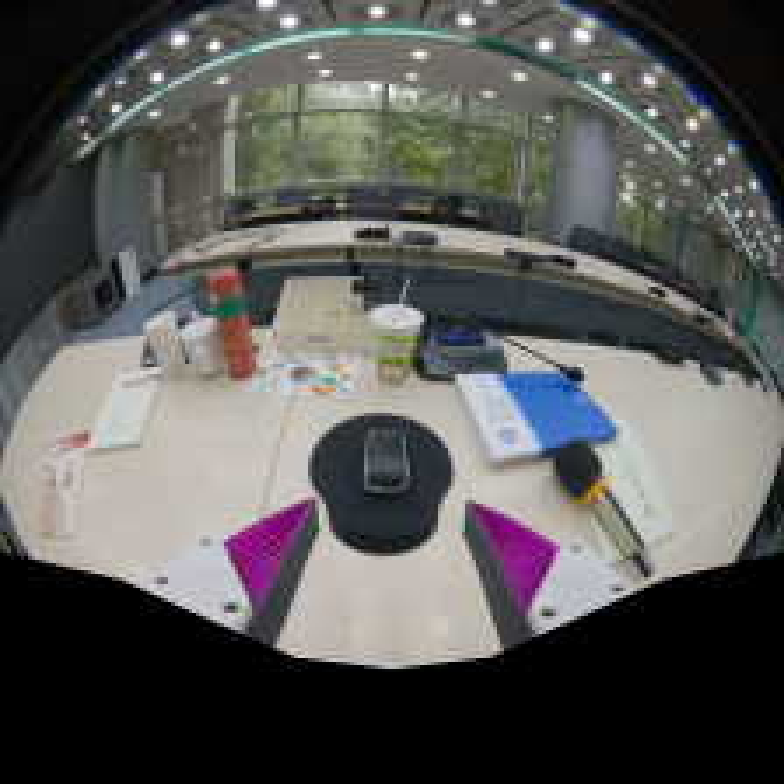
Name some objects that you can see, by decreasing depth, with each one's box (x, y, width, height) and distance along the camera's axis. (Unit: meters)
black conference microphone: [504, 248, 74, 22], 1.506 m
beige storage box: [273, 276, 98, 78], 0.658 m
colorful sticker sheet: [252, 354, 108, 45], 0.597 m
black conference microphone: [441, 312, 143, 73], 0.562 m
blue and white book: [455, 371, 165, 95], 0.501 m
white cup: [178, 312, 42, 66], 0.499 m
plastic drink cup: [371, 304, 53, 81], 0.492 m
white cup: [144, 312, 42, 70], 0.484 m
red bottle: [206, 266, 50, 116], 0.454 m
black conference microphone: [553, 441, 101, 137], 0.368 m
black mouse pad: [308, 413, 147, 143], 0.354 m

